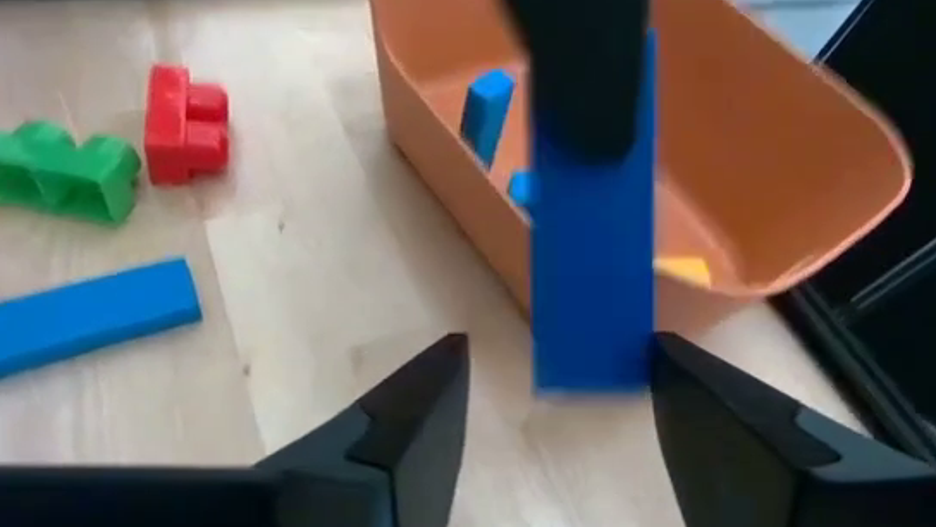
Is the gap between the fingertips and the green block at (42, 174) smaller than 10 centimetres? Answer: No.
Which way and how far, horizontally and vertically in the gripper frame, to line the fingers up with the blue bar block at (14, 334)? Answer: 22 centimetres to the left and 6 centimetres down.
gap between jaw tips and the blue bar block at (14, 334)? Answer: 25 centimetres.
